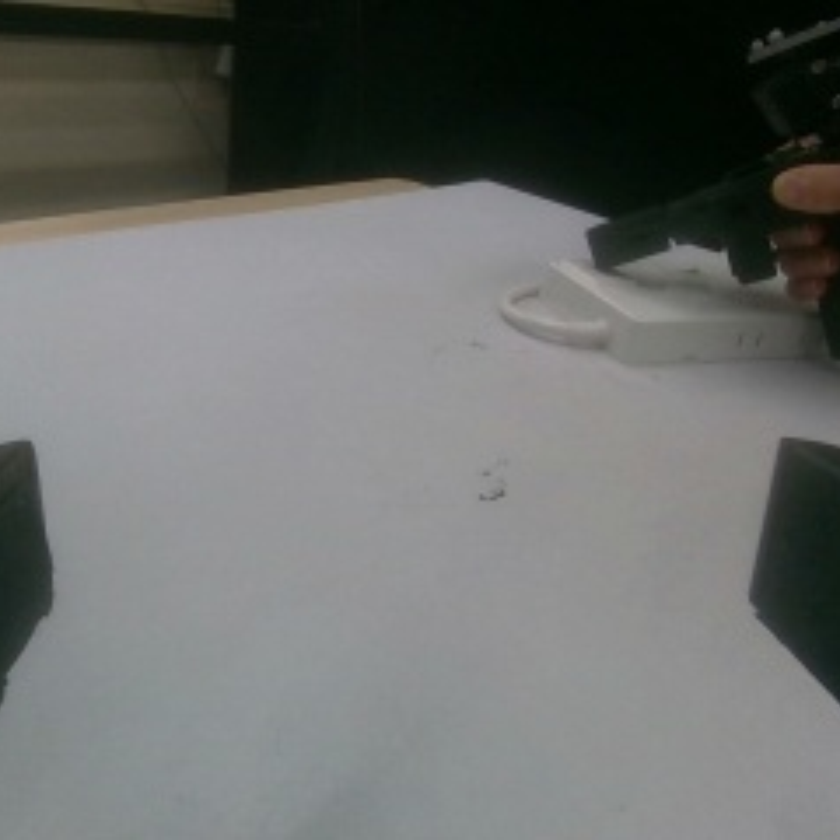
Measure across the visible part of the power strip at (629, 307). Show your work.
Actual span: about 15.8 cm
Edge pixels: (502, 314), (788, 300)
Apparent span = sqrt((788 - 502)^2 + (314 - 300)^2) = 286 px
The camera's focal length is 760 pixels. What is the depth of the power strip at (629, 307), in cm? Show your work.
Distance from the camera = focal length * actual span / apparent span = 760 * 15.8 / 286 = 42.0 cm
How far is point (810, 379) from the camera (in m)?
0.393
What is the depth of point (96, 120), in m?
1.546
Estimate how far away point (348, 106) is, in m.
1.317
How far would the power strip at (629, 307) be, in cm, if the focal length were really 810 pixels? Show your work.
Distance from the camera = focal length * actual span / apparent span = 810 * 15.8 / 286 = 44.7 cm
